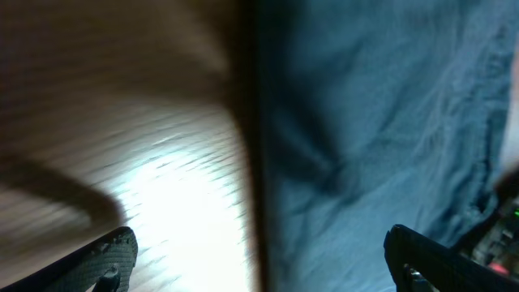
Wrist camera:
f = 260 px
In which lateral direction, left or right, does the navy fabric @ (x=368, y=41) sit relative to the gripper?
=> Right!
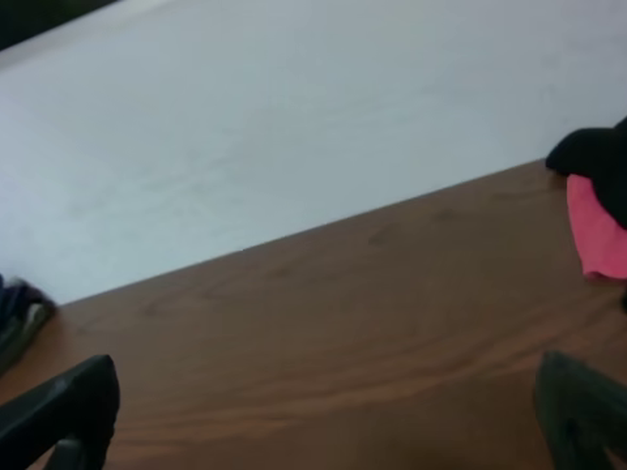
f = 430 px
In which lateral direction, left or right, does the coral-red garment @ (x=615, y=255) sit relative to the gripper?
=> Right!
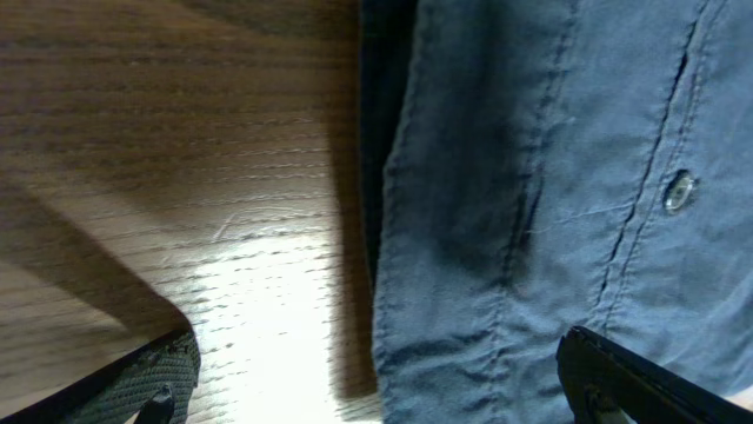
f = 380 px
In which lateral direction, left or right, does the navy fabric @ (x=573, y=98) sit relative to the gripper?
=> Right!
